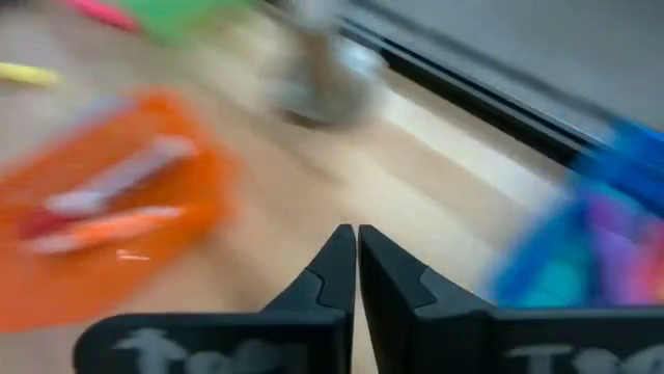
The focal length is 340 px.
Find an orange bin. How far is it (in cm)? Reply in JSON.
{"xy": [60, 289], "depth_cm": 23.1}
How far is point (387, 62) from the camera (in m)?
0.329
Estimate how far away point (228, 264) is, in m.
0.243
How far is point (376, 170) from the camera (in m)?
0.278
